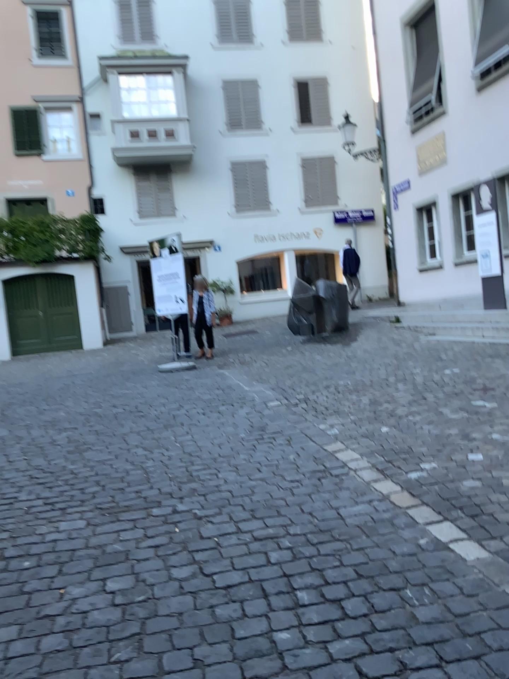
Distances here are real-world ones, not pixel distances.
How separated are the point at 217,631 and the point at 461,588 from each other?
963mm

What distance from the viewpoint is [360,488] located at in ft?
10.8

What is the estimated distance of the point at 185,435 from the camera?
4.78 m

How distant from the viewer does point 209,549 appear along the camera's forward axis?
270 cm

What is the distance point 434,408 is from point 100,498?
9.01 ft

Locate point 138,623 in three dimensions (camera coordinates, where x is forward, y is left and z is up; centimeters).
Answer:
(216, 44, -112)

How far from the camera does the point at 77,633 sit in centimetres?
213

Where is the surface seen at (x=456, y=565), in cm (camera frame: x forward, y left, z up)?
(238, -86, -98)

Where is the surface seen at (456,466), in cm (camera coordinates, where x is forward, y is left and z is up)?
(343, -123, -82)

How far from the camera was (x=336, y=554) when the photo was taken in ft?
8.38

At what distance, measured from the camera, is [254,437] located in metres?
4.55

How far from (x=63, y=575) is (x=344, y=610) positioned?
128cm

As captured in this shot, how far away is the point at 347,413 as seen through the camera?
4895 mm

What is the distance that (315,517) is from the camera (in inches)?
117

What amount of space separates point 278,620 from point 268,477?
1.51m

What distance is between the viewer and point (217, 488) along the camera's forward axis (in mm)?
3506

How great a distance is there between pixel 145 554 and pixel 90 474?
141cm
